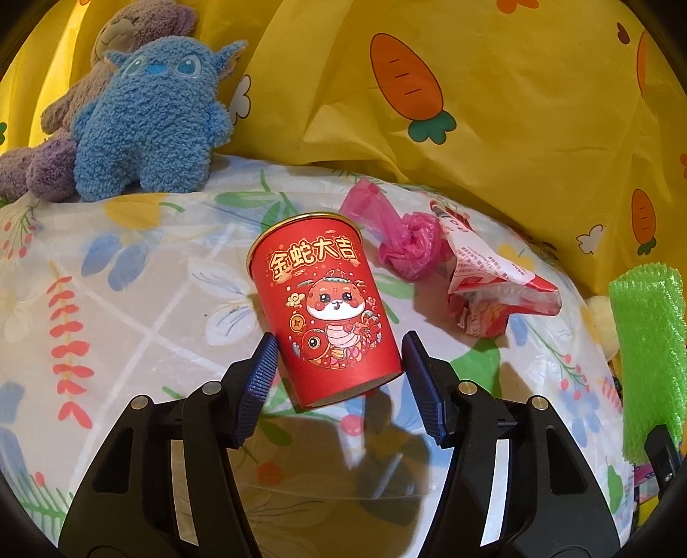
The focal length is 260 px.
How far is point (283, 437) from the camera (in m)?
0.11
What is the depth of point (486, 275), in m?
0.13
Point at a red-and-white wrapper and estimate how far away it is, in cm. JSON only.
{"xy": [489, 288], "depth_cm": 14.1}
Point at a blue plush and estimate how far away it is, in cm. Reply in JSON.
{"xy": [146, 120], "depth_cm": 16.2}
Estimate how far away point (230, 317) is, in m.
0.15
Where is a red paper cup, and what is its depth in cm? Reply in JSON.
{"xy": [326, 309], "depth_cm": 10.6}
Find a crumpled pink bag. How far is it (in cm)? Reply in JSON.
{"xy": [407, 247], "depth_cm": 20.7}
